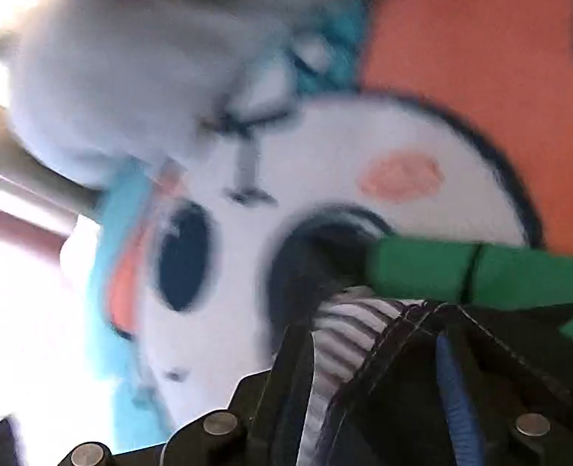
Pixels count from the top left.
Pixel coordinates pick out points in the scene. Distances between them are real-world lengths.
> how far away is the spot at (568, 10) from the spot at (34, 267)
185.5 cm
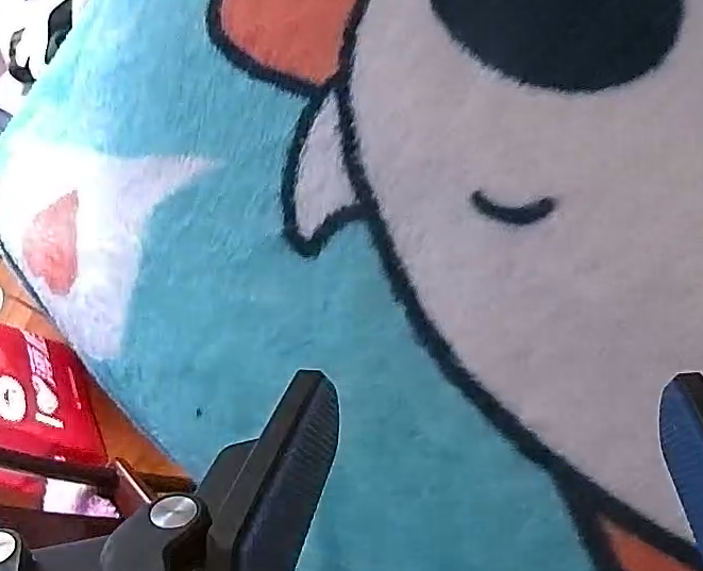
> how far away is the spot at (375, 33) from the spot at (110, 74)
15.6 cm
